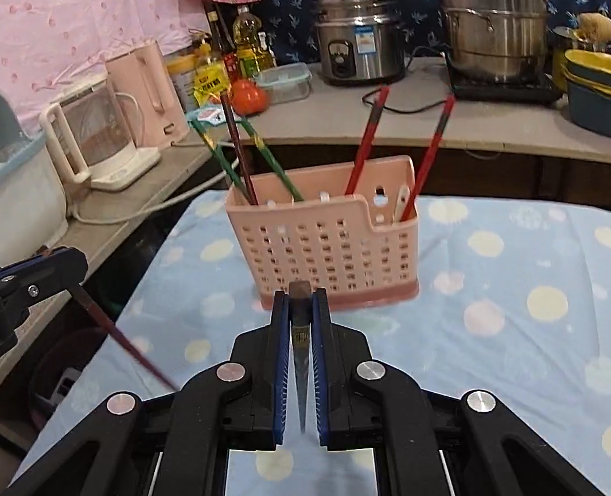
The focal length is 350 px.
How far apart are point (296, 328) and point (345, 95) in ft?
2.792

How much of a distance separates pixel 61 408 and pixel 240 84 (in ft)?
2.867

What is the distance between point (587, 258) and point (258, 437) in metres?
0.468

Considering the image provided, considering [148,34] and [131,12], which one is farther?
[148,34]

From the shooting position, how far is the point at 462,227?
452 mm

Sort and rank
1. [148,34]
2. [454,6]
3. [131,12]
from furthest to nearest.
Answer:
[148,34]
[131,12]
[454,6]

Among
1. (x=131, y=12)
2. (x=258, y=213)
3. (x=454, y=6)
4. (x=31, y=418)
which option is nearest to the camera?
(x=258, y=213)

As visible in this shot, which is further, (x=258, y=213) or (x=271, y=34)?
(x=271, y=34)

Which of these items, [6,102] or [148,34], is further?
[148,34]

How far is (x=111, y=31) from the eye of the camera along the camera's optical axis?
74.8cm

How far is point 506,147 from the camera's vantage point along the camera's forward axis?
55.6 centimetres

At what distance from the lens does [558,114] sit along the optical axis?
1.994 ft

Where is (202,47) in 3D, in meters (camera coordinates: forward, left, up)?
(0.852, 0.292, 0.558)

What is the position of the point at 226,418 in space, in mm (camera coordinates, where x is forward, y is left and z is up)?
(72, 17, -38)

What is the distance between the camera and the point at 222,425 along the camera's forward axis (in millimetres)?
68

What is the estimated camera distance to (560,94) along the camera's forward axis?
23.71 inches

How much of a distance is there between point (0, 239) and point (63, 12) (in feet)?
2.022

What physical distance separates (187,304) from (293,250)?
0.618 ft

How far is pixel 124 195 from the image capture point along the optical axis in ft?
1.963

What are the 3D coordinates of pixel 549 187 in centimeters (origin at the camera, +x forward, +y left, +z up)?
(68.7, -57.6, 12.8)

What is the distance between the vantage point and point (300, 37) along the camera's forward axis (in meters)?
1.134

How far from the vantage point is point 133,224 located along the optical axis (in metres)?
0.530

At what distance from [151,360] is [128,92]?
0.556 meters
